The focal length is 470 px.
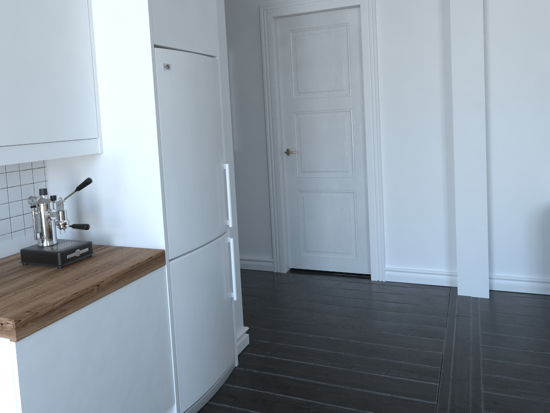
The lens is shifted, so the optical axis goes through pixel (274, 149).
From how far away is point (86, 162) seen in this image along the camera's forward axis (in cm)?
231

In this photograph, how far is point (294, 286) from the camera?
405cm

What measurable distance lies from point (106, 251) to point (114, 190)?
29cm

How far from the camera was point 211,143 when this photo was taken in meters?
2.54

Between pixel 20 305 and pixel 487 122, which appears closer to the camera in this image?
pixel 20 305

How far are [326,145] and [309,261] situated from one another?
110cm

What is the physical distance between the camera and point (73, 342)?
168 centimetres

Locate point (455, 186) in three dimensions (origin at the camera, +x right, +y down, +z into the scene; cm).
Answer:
(138, 28, 361)

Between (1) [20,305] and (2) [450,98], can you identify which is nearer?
(1) [20,305]

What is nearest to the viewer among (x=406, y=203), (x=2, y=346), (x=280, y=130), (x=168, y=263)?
(x=2, y=346)

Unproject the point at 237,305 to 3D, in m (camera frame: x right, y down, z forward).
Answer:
(-0.24, 0.98, 2.98)

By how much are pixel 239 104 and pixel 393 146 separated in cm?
149

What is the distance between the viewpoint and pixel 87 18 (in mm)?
2194

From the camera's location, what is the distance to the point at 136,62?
215 cm

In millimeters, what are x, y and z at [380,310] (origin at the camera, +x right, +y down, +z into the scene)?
(772, 1178, 3476)

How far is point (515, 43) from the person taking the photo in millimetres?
3551

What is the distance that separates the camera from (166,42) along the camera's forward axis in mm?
2221

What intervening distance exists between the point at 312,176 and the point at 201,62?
2110 mm

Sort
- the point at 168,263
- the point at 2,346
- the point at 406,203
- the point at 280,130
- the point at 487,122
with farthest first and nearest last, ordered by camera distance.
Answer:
the point at 280,130 > the point at 406,203 > the point at 487,122 > the point at 168,263 > the point at 2,346

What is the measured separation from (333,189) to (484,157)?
1.30 m

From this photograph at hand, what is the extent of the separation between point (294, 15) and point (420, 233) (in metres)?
2.18

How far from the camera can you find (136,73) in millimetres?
2157

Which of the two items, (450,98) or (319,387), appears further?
(450,98)
